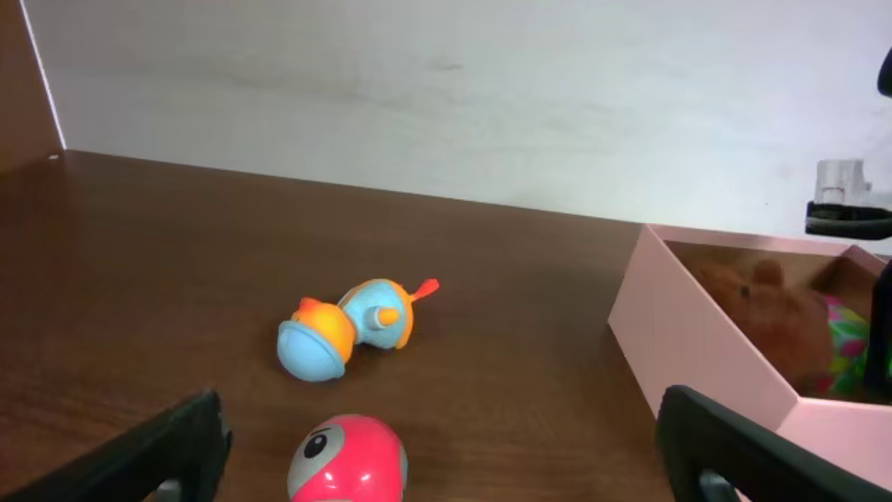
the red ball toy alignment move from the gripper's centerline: Left: 4.6 centimetres, then down: 10.9 centimetres.
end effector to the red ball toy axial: 7.8 centimetres.
